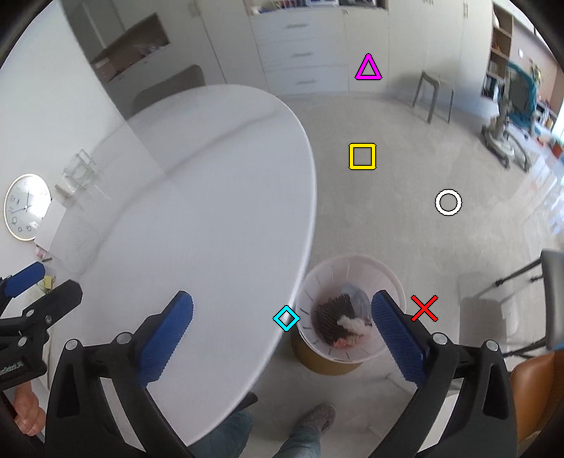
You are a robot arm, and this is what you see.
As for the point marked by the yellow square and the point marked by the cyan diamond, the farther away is the point marked by the yellow square.
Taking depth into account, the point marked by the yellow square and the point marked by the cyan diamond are 138.3 cm apart.
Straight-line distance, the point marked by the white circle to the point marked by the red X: 69.9 cm.
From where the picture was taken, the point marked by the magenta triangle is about 143.9 cm away.
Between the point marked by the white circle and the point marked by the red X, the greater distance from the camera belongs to the point marked by the white circle.
